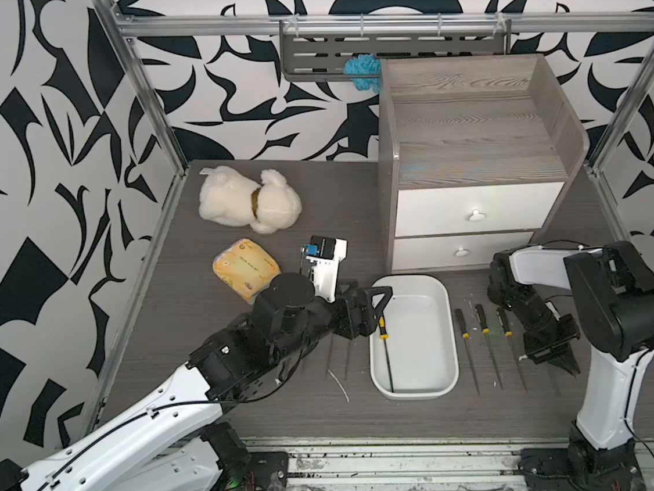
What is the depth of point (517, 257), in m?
0.74
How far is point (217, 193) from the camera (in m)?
1.00
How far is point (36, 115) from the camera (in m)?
0.74
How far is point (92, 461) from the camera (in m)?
0.43
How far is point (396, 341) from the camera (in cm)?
91.5
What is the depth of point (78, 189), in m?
0.85
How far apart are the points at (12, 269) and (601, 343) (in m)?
0.85
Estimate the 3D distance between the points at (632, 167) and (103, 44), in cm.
128.1
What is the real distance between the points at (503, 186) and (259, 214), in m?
0.56
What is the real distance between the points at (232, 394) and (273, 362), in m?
0.06
